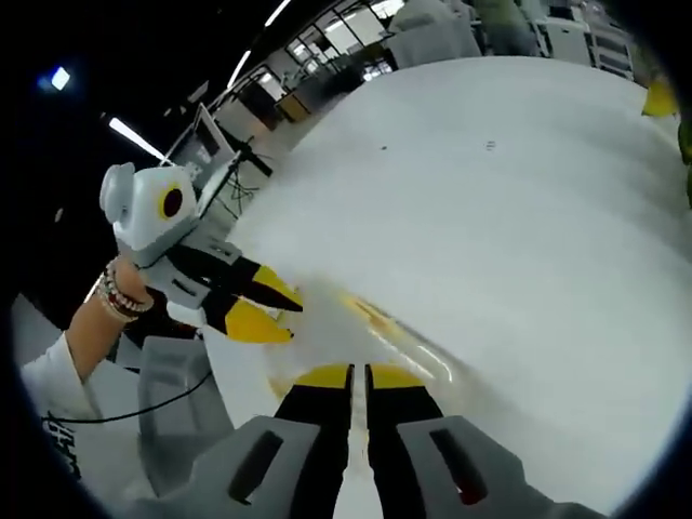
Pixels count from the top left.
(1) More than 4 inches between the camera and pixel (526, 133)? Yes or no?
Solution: Yes.
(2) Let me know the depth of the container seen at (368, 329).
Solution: 9.7 inches.
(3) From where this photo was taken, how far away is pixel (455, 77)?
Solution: 17.4 inches.
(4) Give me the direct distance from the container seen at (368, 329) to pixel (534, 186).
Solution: 10.4 inches.
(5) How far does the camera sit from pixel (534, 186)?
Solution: 8.0 inches.
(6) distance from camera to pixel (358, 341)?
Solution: 9.6 inches.
